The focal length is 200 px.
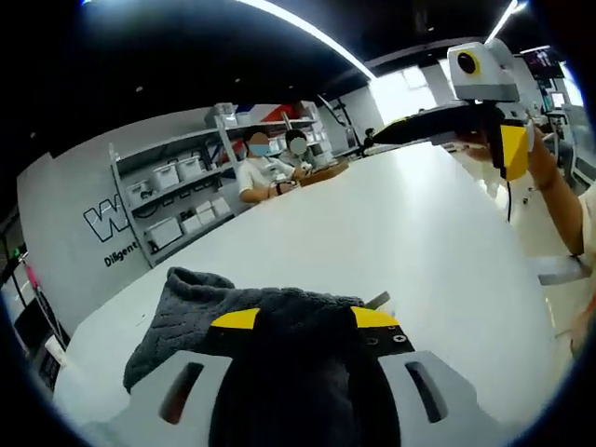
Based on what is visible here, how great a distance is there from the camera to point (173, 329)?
124 millimetres

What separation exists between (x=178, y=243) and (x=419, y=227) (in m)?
2.258

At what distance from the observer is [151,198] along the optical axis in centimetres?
155.2

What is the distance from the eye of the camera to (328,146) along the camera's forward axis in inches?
193.09

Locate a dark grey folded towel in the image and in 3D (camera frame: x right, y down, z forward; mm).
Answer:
(200,307), at (-96, 81, 158)

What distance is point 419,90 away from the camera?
392.9 cm

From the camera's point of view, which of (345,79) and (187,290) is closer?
(187,290)

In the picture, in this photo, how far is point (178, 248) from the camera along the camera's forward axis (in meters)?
2.118

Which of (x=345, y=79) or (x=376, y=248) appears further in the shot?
(x=345, y=79)

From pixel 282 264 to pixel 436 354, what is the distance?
0.872 feet

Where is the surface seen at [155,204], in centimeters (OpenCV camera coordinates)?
(-193.4, -24.6, 206.6)

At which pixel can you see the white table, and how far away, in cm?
[391, 242], 25.1 cm

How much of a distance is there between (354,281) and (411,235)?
0.111 m

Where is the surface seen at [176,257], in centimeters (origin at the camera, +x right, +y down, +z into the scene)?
(-57.5, 15.7, 76.3)

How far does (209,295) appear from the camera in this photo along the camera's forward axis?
16.6cm

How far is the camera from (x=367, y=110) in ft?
16.684

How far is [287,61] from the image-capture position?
102.60 inches

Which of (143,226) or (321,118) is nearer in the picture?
(143,226)

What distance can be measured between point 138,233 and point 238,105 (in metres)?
3.271
